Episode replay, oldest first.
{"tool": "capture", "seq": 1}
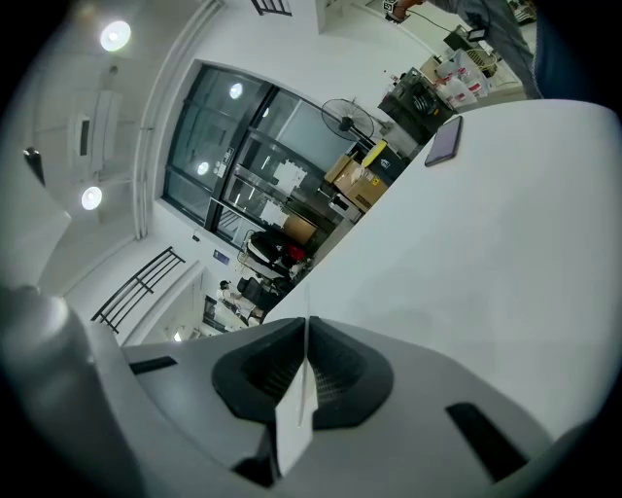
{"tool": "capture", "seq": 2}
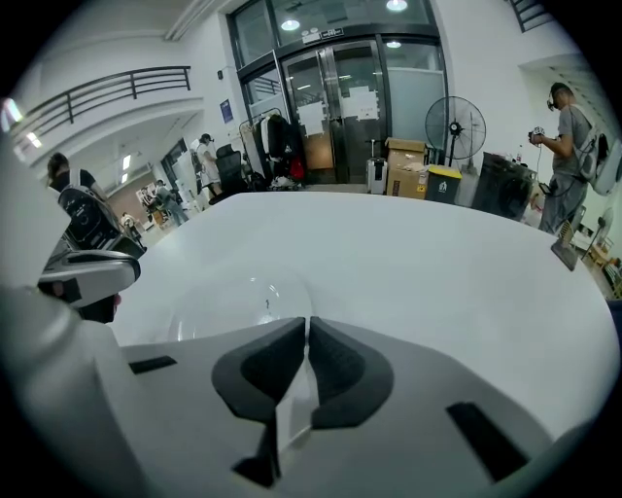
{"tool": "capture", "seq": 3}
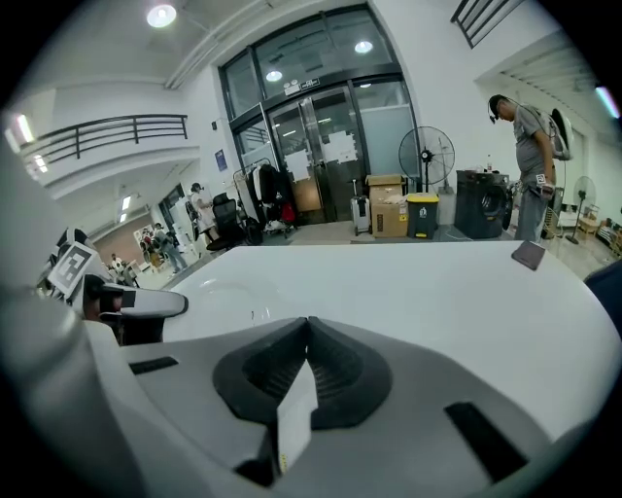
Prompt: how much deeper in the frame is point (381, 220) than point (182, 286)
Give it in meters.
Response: 1.45 m.

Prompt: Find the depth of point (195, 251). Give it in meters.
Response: 4.07 m.

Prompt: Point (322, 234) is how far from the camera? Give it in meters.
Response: 2.56 m.

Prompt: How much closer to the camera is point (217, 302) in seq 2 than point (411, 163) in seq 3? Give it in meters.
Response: 1.89 m.

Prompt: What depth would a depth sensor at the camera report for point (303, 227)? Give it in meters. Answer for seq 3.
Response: 3.13 m.

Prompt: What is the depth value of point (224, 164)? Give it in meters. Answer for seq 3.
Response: 2.79 m.

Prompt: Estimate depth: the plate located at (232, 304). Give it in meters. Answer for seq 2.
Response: 0.15 m.

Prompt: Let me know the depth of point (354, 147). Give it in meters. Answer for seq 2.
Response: 2.19 m.

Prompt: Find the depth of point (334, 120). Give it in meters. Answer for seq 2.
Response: 2.00 m.

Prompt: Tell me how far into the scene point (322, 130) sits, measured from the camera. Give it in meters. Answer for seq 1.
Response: 2.20 m.

